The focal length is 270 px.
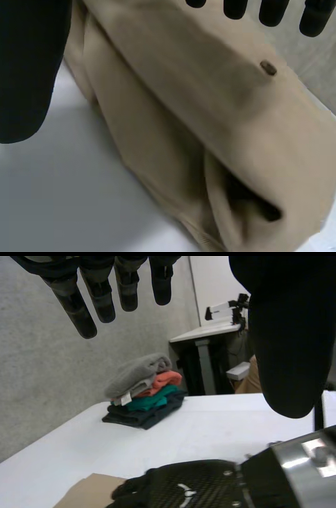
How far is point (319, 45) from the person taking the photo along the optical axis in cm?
62.8

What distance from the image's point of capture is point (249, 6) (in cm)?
72.2

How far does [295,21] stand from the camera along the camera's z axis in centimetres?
65.4

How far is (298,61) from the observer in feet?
2.169

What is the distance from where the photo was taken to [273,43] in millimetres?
694

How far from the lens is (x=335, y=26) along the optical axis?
1.977 ft

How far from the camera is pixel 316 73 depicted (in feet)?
2.099
